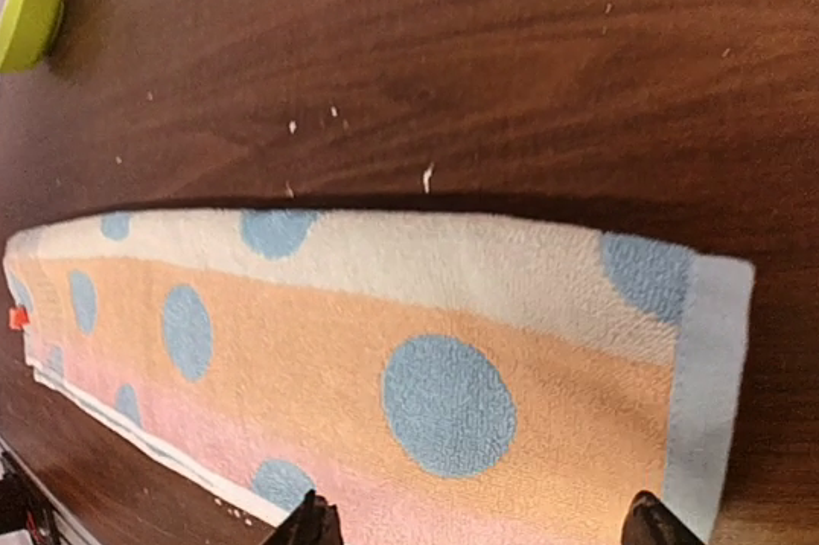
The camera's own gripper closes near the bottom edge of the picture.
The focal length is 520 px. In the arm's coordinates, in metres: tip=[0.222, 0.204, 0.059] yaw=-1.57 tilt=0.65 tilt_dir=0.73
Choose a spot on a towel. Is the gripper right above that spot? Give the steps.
Towel: pixel (478, 379)
Spot straight below the gripper: (553, 454)
Offset right in the image ≈ -0.022 m
Offset up in the image ≈ 0.019 m
Image right, in the arm's axes = (cos(yaw), sin(yaw)) = (cos(-1.57), sin(-1.57)) = (0.001, -1.000)
Image up, in the arm's axes = (-sin(yaw), cos(yaw)) = (1.000, 0.001)
Move = offset right × image right + offset up × image up = -0.022 × (0.001, -1.000) + 0.019 × (1.000, 0.001) = (0.019, 0.022) m
New position = tip + move = (0.222, 0.204) + (0.019, 0.022) = (0.241, 0.226) m
Distance to move = √(0.019² + 0.022²) = 0.029 m
Lined up (within 0.02 m)? 0.029 ≥ 0.02, so no
